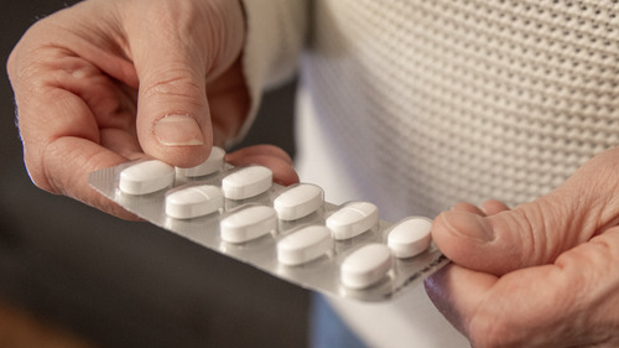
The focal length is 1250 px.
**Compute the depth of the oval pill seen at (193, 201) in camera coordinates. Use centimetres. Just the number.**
35.9

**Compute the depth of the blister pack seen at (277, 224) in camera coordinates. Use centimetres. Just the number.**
36.6

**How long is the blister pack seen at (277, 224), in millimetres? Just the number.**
103

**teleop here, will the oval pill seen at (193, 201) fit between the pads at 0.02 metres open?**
yes

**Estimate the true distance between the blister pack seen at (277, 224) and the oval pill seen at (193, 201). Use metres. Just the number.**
0.026

